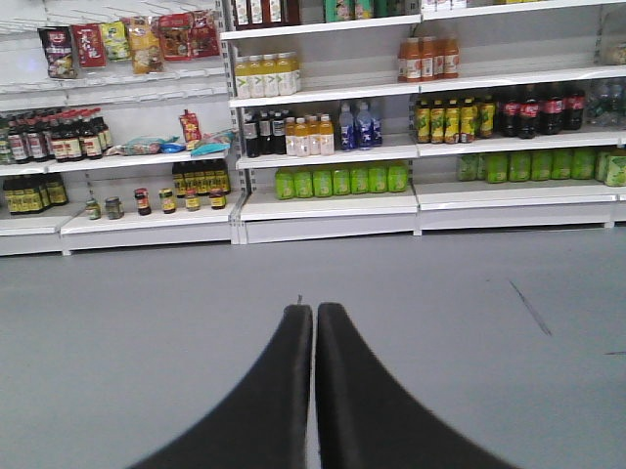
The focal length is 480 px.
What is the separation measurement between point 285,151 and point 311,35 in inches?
23.45

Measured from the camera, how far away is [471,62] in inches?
95.45

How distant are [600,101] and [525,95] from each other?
40.2 cm

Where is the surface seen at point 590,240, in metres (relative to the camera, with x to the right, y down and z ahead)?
(1.248, 0.089, 2.170)

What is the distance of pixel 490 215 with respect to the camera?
7.607ft

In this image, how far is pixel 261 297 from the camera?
1.97m

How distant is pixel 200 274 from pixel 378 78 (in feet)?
4.35

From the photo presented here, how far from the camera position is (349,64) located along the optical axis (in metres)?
2.48

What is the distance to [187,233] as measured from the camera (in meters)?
2.46

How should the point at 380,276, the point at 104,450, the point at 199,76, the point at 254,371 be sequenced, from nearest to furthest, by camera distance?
the point at 254,371 < the point at 104,450 < the point at 380,276 < the point at 199,76

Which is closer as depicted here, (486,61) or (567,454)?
(567,454)

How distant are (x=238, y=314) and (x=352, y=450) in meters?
1.86

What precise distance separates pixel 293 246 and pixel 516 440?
1.38 metres

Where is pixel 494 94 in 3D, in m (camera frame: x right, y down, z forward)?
(0.913, -0.628, 2.408)

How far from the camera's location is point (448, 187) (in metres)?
2.52

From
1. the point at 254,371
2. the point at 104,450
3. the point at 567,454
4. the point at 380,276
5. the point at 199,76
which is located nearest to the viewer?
the point at 254,371

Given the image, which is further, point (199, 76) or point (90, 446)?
point (199, 76)

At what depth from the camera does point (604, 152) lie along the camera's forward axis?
2.31 meters

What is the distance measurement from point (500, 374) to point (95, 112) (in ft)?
7.43

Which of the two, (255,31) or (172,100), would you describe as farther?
(172,100)

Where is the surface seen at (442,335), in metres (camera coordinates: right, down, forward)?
(0.445, 0.387, 1.633)

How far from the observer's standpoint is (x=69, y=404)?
1.49 m

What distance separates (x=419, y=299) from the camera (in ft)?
6.06
